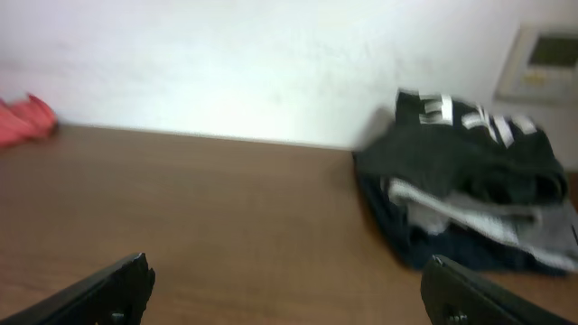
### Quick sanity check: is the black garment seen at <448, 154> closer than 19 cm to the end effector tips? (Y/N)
N

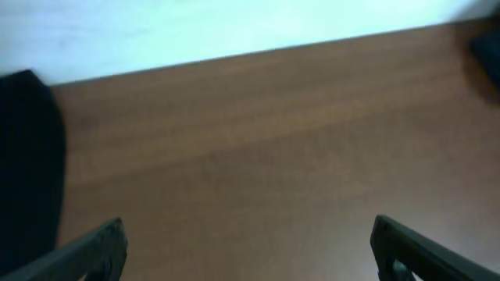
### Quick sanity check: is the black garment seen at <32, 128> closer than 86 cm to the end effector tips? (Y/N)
Y

